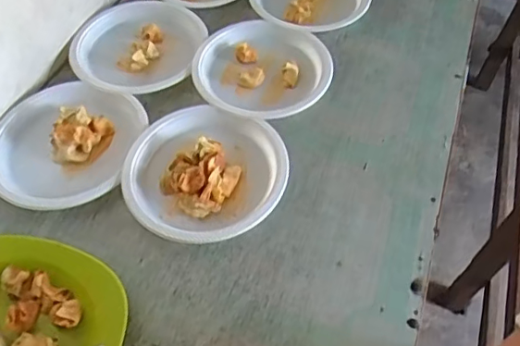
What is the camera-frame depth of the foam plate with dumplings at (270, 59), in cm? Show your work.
Edge pixels: (191, 69), (333, 69)
Actual size across the line of sight ~ 21.7 cm
Apparent size = 333 - 191 = 142 px
Focal length ~ 530 px
Distance from the camera = focal length * actual size / apparent size = 530 * 21.7 / 142 = 81.0 cm
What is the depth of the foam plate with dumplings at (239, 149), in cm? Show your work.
Edge pixels: (121, 174), (289, 174)
Actual size across the line of sight ~ 21.4 cm
Apparent size = 289 - 121 = 168 px
Distance from the camera = focal length * actual size / apparent size = 530 * 21.4 / 168 = 67.5 cm
